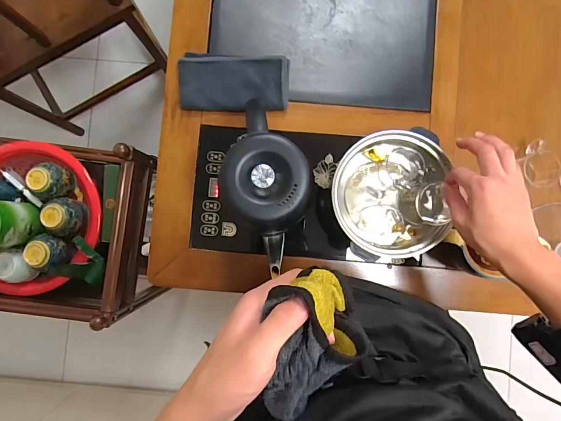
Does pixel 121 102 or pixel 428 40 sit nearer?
pixel 428 40

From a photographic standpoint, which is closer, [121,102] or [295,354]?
[295,354]

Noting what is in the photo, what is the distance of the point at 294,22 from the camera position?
22.98 inches

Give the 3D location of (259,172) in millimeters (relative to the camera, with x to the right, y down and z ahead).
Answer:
(-24, -43, 394)

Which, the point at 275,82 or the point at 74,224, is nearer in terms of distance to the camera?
the point at 275,82

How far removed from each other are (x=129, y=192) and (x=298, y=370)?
550mm

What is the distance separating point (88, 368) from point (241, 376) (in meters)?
1.26

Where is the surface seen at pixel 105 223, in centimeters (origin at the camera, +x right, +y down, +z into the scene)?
(-34.6, 2.6, 69.2)

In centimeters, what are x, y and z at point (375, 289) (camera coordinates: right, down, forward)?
(10.3, 8.6, 38.1)

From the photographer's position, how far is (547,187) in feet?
1.82

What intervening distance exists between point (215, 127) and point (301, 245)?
61.7 centimetres

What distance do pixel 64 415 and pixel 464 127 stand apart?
1.26 m

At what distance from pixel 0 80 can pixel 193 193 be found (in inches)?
28.45

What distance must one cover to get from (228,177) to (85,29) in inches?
30.06

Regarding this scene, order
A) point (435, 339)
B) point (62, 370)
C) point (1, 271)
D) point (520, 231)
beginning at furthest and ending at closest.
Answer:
1. point (62, 370)
2. point (1, 271)
3. point (520, 231)
4. point (435, 339)

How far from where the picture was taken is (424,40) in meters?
0.57

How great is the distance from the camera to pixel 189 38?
568 mm

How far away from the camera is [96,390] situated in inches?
45.09

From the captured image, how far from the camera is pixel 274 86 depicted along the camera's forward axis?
543 mm

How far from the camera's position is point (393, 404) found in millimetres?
247

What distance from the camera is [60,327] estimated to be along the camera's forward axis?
1.20 m

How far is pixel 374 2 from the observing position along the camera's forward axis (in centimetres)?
57.8

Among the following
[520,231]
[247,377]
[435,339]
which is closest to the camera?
[247,377]
